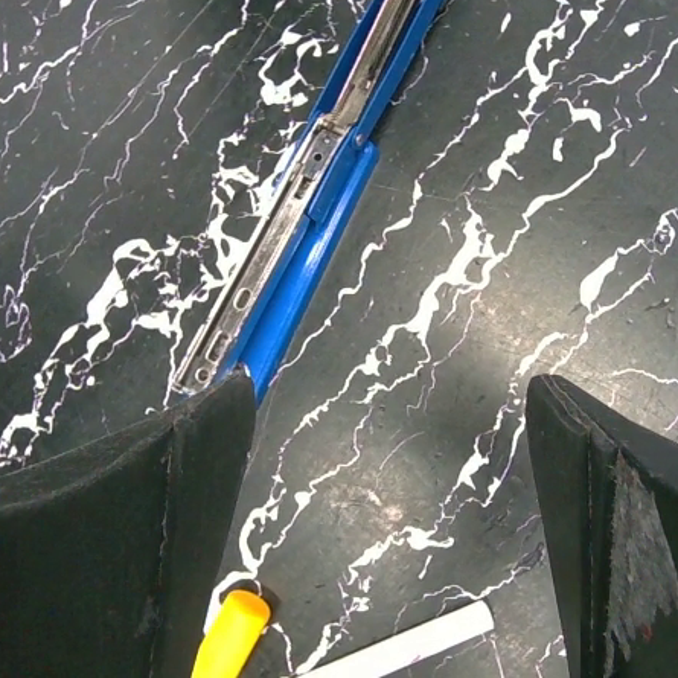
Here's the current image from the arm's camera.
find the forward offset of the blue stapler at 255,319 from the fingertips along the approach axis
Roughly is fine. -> The blue stapler at 255,319 is 9 cm ahead.
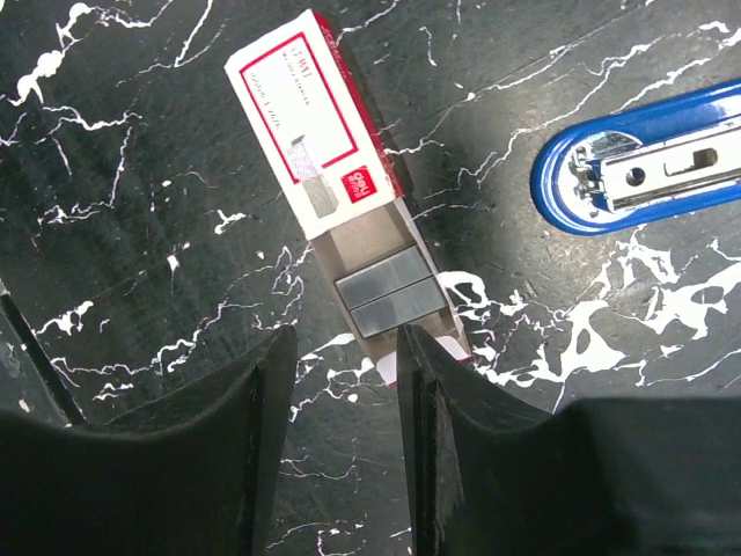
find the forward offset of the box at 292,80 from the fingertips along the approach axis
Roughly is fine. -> The box at 292,80 is 7 cm ahead.
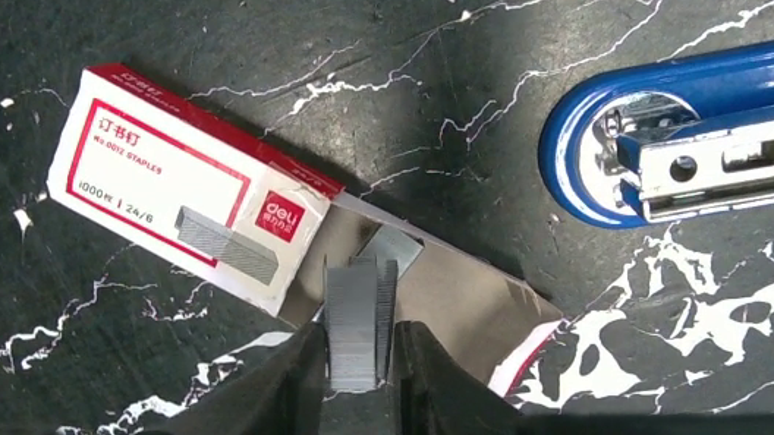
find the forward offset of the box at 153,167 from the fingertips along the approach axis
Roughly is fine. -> The box at 153,167 is 3 cm ahead.
